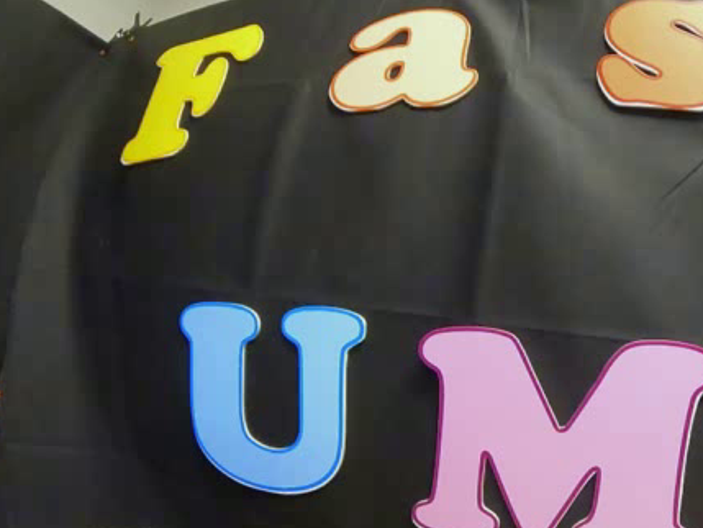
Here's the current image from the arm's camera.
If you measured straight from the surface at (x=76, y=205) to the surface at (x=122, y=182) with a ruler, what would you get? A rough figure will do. Close to 127mm.
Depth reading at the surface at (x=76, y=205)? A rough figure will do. The surface at (x=76, y=205) sits about 1047mm away.
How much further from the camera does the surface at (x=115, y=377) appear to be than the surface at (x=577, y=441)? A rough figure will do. About 408mm further away.
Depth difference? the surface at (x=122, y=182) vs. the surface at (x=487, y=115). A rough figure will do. That's about 353mm.
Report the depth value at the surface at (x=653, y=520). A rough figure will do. I'd estimate 470mm.
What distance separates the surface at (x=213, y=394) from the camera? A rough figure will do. 789mm, roughly.
